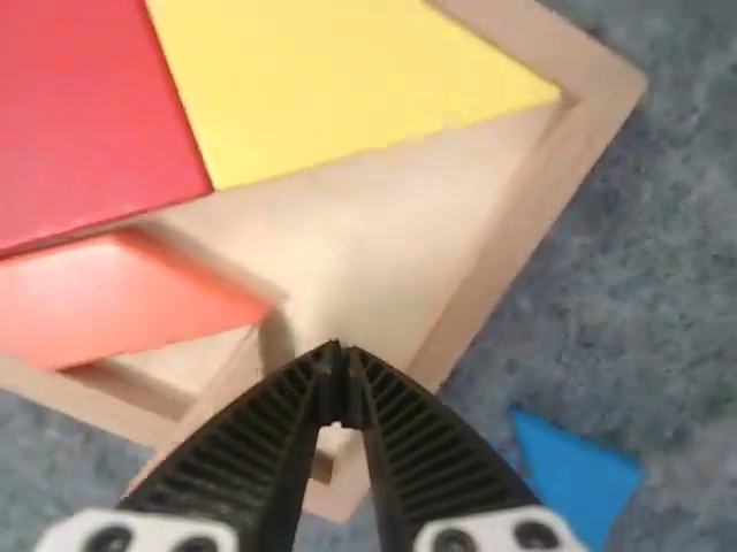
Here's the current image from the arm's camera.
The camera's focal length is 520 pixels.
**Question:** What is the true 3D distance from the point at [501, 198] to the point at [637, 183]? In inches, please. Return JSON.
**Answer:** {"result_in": 1.2}

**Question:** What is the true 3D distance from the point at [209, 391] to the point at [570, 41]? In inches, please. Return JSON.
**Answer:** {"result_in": 4.1}

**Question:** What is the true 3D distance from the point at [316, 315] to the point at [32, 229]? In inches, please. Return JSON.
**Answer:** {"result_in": 2.3}

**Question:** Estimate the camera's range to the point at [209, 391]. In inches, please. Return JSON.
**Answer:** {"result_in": 4.7}

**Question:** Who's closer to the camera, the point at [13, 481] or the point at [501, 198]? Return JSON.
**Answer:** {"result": "point at [501, 198]"}

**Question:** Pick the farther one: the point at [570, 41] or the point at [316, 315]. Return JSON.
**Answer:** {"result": "point at [316, 315]"}

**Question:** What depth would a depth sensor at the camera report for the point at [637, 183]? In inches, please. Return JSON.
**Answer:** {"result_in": 4.4}

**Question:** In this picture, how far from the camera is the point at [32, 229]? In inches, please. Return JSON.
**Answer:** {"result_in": 4.0}

